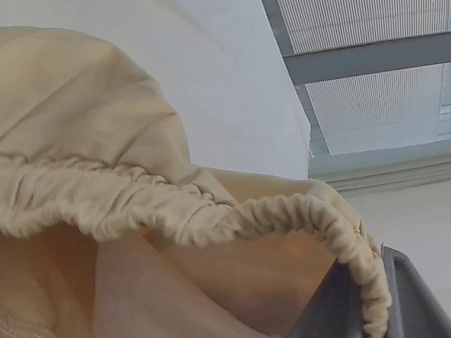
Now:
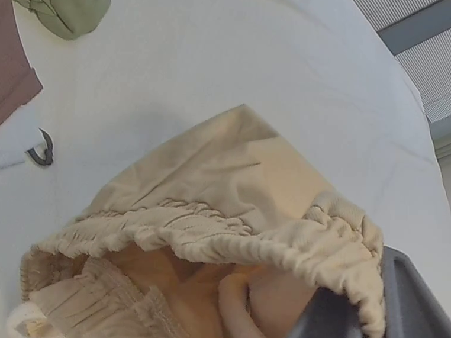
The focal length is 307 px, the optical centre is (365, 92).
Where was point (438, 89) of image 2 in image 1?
[336, 126]
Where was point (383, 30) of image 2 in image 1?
[298, 56]
